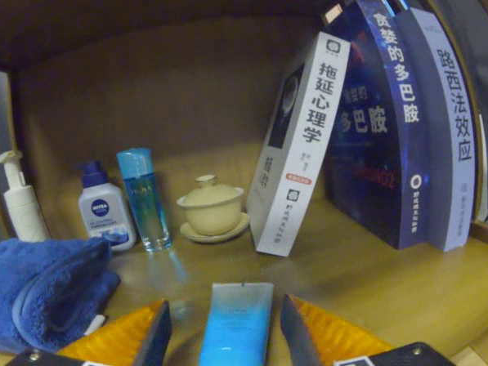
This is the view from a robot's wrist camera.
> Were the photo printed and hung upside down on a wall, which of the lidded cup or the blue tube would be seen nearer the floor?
the lidded cup
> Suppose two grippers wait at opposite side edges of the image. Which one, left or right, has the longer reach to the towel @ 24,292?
right
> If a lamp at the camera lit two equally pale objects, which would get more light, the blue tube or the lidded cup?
the blue tube
